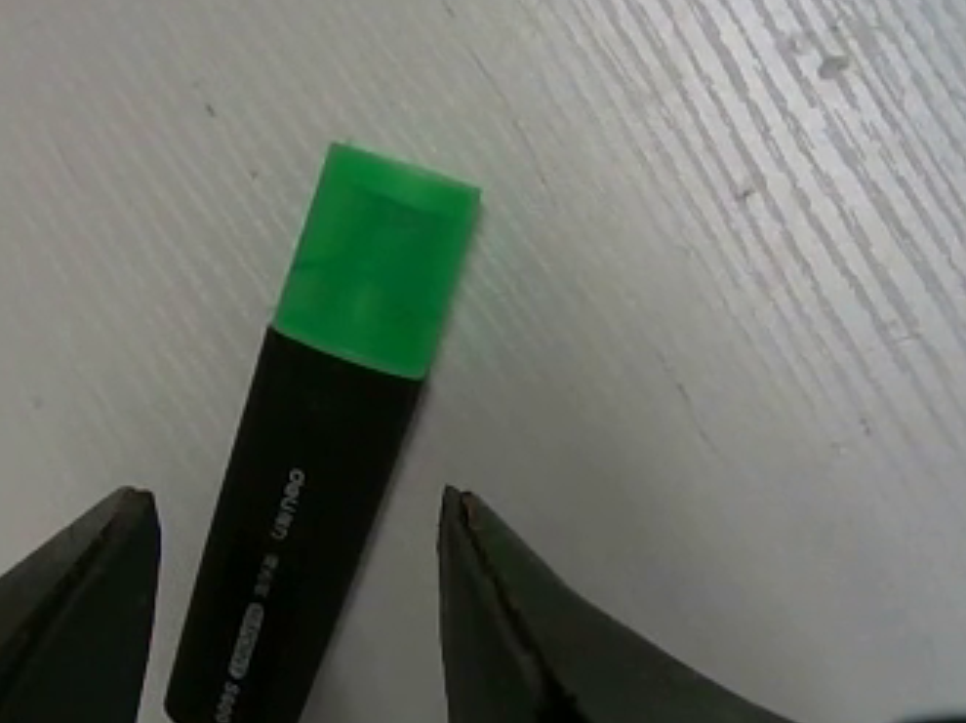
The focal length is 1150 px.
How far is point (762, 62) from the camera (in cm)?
17.7
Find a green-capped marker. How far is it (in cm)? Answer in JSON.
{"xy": [358, 323], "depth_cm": 18.4}
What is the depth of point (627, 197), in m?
0.184
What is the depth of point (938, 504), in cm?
17.7
